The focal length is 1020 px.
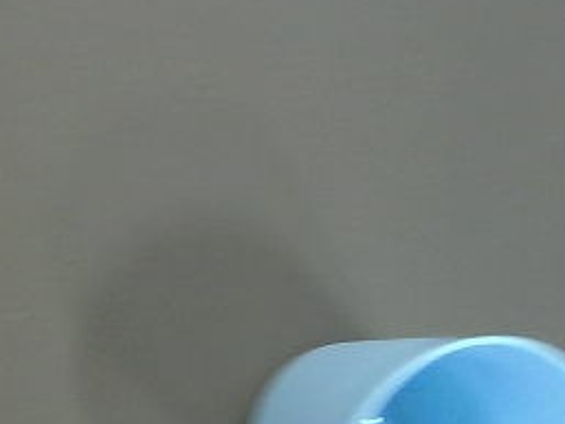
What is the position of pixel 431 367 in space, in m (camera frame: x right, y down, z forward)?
(0.042, 0.044, 0.298)

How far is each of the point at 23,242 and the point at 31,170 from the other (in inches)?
0.82

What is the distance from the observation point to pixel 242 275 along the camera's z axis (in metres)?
0.31

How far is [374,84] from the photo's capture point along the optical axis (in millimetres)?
325

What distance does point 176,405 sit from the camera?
0.30m

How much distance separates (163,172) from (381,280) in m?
0.08

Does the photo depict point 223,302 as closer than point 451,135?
Yes

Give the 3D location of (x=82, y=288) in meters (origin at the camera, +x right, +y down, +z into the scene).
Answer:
(-0.057, 0.022, 0.289)

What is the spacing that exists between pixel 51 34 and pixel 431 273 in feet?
0.46

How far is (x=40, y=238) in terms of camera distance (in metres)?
0.28

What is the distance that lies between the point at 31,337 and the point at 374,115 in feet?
0.41

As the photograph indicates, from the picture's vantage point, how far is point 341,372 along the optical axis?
0.27 metres

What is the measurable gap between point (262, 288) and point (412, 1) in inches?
4.06

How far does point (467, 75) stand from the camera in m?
0.34

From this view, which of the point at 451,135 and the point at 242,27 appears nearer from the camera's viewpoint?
the point at 242,27

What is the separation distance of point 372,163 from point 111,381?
105 mm

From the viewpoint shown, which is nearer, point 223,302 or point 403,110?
point 223,302

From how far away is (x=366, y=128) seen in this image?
1.060 ft

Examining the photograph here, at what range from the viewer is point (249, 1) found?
310mm

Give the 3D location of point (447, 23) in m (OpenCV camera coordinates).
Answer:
(0.052, -0.060, 0.335)

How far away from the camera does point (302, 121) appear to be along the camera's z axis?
31.5 centimetres
